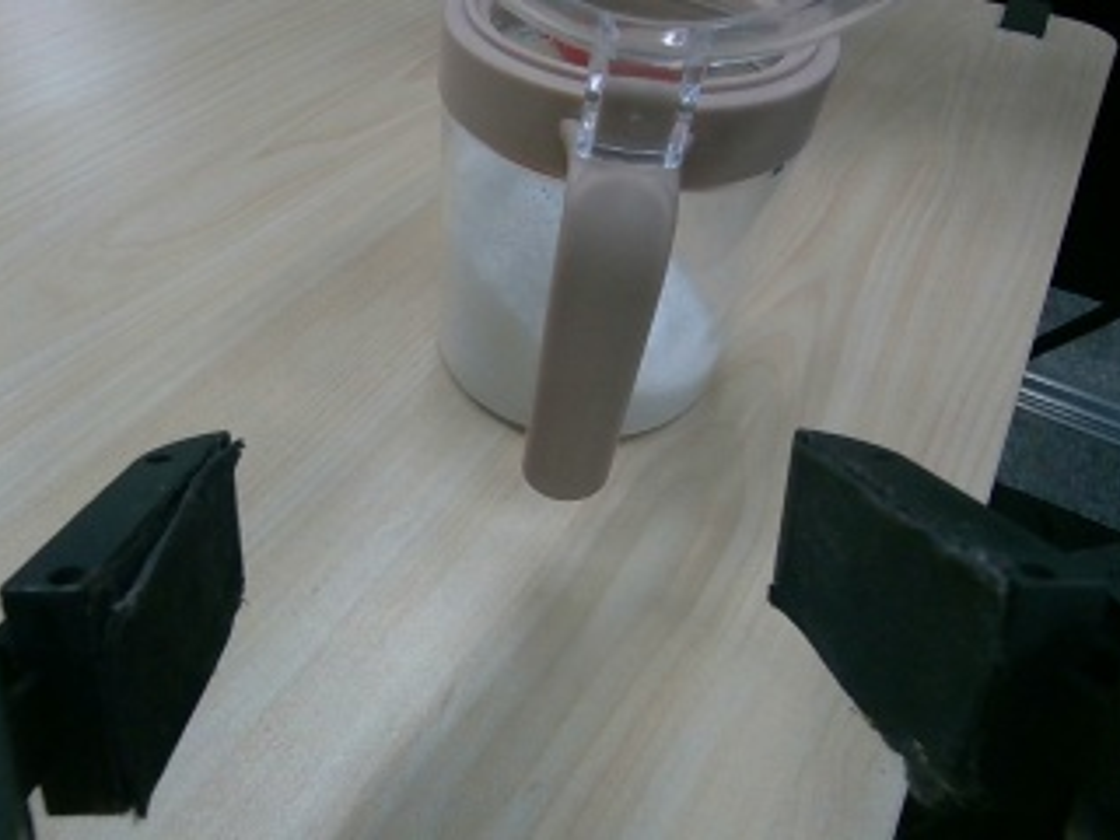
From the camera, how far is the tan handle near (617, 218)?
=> Somewhere near 12.0 centimeters.
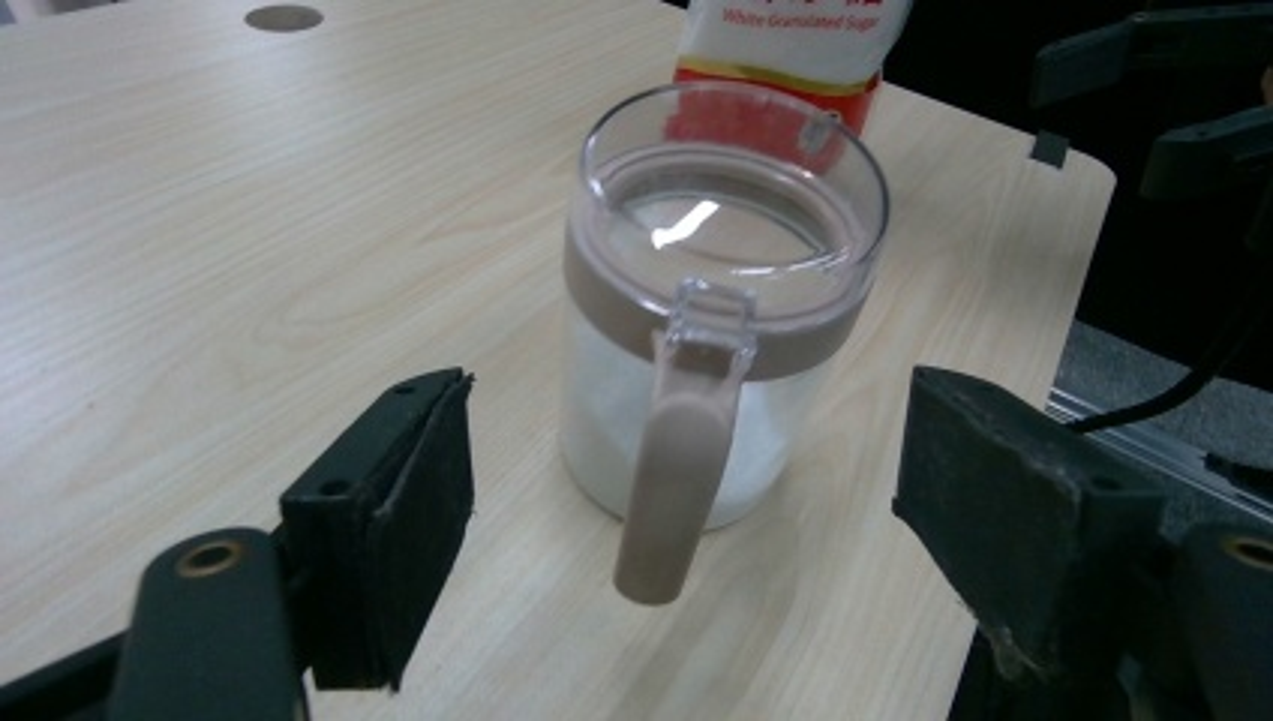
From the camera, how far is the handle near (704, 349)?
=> Somewhere near 13.0 centimeters.
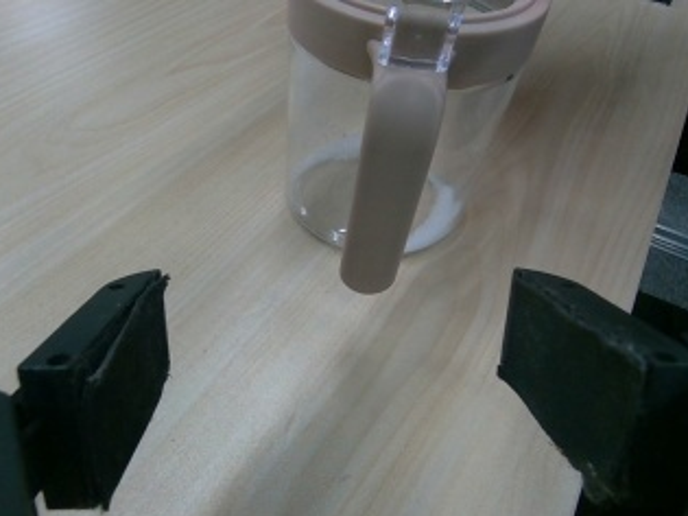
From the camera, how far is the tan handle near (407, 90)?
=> Somewhere near 11.2 centimeters.
